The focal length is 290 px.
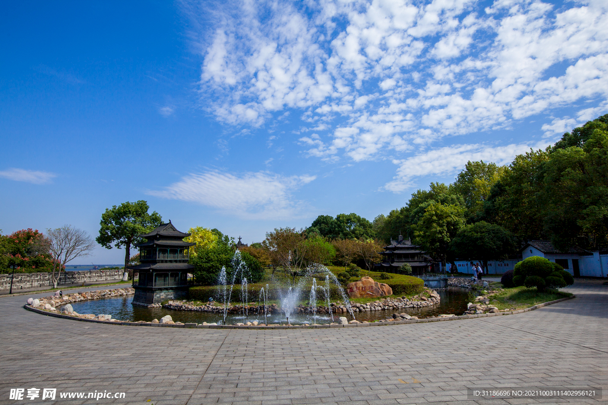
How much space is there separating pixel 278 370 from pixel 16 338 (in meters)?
9.27

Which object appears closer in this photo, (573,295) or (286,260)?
(573,295)

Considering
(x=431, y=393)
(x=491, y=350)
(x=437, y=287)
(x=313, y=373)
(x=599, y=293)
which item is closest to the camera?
(x=431, y=393)

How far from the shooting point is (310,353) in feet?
23.9

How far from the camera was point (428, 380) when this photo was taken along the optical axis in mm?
5441

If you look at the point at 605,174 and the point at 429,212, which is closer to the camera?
the point at 605,174

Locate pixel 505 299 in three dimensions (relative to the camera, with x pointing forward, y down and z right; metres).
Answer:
(16.70, 5.49, 11.43)

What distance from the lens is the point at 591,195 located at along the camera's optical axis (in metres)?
21.5

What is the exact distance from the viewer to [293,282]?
22.7m

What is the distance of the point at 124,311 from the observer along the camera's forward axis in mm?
20047

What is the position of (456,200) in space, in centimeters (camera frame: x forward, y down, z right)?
(4953, -40, 2560)

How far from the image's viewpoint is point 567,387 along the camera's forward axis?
507 centimetres

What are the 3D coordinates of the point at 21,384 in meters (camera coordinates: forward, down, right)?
(5.50, 3.40, -5.28)

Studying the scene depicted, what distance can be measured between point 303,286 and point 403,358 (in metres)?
15.0

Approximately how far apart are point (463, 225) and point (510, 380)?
1703 inches

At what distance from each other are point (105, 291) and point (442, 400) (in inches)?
1266

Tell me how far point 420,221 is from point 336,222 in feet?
56.9

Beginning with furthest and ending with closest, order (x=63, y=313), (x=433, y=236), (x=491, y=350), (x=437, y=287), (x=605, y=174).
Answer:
(x=433, y=236) → (x=437, y=287) → (x=605, y=174) → (x=63, y=313) → (x=491, y=350)

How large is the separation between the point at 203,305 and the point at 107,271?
30.2m

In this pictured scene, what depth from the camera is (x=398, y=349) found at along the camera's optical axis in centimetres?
753

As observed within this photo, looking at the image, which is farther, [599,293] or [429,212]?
[429,212]

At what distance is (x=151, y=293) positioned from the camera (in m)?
22.0

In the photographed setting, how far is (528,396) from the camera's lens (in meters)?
4.73
